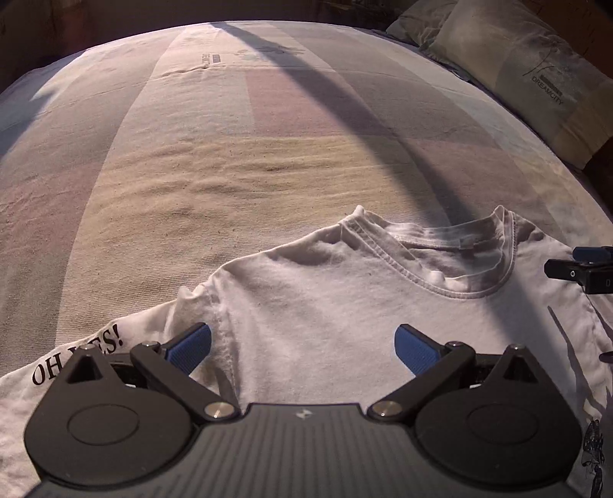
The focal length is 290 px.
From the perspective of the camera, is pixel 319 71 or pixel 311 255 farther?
pixel 319 71

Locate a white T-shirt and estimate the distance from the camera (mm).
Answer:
(325, 306), 190 mm

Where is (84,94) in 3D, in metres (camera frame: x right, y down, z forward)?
(-0.414, -0.309, 0.348)

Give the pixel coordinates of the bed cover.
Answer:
(249, 153)

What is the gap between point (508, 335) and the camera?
189 mm

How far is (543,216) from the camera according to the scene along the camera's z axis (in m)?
0.297

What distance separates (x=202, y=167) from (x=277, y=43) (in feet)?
1.780

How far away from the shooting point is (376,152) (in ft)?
0.972

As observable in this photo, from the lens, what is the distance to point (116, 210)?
0.205m

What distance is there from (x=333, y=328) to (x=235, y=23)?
3.780ft

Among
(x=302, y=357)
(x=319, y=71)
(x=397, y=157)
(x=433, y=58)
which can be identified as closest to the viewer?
(x=302, y=357)

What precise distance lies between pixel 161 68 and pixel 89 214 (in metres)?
0.386

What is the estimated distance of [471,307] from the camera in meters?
0.201

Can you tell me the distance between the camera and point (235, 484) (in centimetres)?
3.8

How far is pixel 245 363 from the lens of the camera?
0.510 ft

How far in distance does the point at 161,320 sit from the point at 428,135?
15.02 inches

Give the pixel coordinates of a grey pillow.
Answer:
(536,69)

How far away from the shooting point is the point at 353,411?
0.197 ft

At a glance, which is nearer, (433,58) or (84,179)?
(84,179)

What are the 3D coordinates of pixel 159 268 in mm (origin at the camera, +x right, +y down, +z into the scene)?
(-102, 7, 183)
